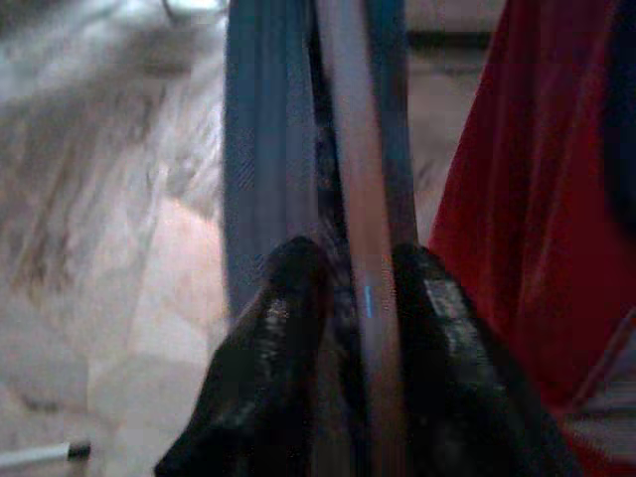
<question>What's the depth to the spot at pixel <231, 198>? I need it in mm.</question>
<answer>119 mm</answer>
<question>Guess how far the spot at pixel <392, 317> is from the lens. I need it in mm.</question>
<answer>77 mm</answer>
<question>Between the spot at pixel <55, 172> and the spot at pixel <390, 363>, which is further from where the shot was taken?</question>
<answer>the spot at pixel <55, 172></answer>
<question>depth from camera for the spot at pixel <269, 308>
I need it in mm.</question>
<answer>69 mm</answer>
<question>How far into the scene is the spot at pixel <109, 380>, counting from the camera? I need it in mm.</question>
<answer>770 mm</answer>
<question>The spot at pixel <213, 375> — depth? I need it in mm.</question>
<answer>61 mm</answer>
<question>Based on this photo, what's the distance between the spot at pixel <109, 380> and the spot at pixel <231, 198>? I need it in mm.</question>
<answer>806 mm</answer>
